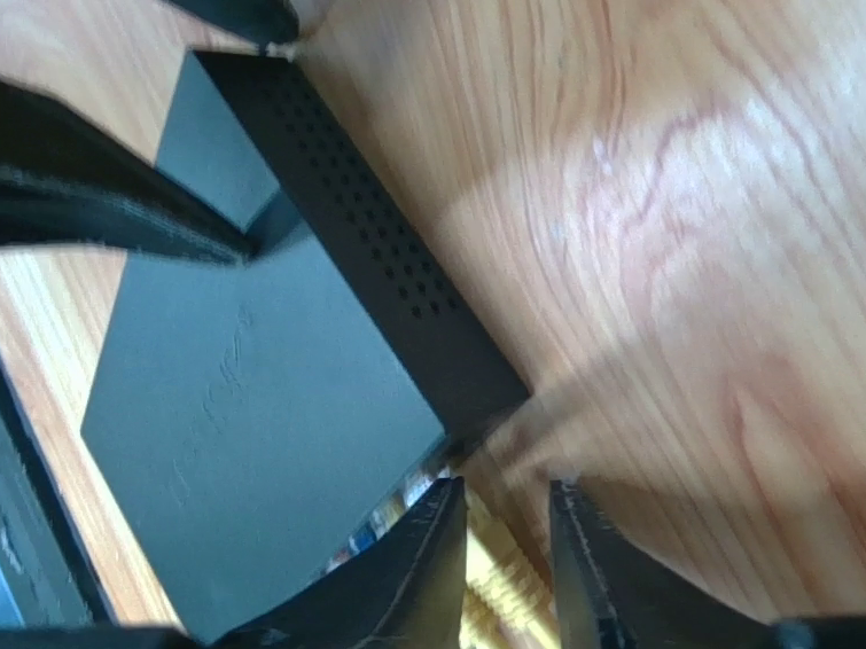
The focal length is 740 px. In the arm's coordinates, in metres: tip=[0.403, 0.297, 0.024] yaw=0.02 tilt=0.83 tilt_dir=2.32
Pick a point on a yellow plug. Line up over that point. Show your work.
Yellow plug: pixel (504, 580)
Where the gripper would land: (539, 481)
Offset right in the picture ≈ -0.003 m
Offset up in the picture ≈ -0.021 m
Picture right, in the arm's axes = (cos(yaw), sin(yaw)) = (cos(0.02), sin(0.02)) = (1.000, 0.020)
Picture up, in the arm's axes = (-sin(yaw), cos(yaw)) = (-0.020, 1.000)
Move = offset right × picture right + offset up × picture up = -0.003 × (1.000, 0.020) + (-0.021) × (-0.020, 1.000) = (-0.003, -0.021) m
New position = tip + move = (0.403, 0.297) + (-0.003, -0.021) = (0.400, 0.276) m
Length of the move = √((-0.003)² + (-0.021)²) = 0.021 m
Lined up before the move (within 0.02 m)? 0.021 ≥ 0.02, so no
